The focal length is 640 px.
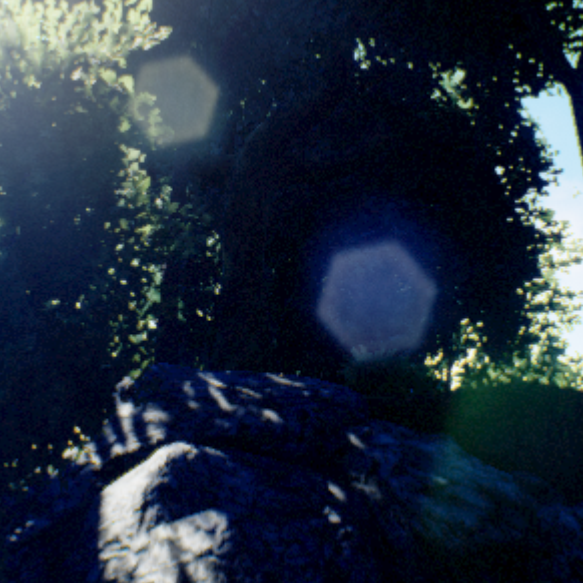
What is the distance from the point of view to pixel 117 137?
14.7ft

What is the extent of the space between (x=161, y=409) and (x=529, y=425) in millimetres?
5110

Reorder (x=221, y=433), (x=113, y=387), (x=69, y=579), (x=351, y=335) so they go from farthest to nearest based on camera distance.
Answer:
(x=351, y=335) > (x=221, y=433) > (x=69, y=579) > (x=113, y=387)

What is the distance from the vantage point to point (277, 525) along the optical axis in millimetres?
7287

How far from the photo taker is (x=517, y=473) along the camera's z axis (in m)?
8.86

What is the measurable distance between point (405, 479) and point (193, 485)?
242 centimetres

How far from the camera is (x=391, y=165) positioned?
3478cm

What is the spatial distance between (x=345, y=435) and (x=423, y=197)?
2718cm

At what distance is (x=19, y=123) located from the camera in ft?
13.4

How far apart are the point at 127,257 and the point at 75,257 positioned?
65 cm

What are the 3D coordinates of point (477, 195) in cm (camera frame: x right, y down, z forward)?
(934, -500, 3244)

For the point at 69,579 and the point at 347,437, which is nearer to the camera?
the point at 69,579

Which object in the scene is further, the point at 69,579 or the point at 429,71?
the point at 429,71

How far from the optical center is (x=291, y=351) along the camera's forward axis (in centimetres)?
3789

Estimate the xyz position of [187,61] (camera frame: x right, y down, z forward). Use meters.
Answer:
(-4.14, -9.14, 24.07)

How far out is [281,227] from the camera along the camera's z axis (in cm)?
3296

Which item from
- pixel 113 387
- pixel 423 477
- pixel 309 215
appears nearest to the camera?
pixel 113 387

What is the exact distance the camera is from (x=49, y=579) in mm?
7108

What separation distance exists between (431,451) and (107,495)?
3845 mm

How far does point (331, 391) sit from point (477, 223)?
2714cm

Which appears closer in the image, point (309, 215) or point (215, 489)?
point (215, 489)

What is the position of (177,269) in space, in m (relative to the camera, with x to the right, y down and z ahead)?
(-3.81, -0.83, 21.20)

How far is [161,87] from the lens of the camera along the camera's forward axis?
2217 cm
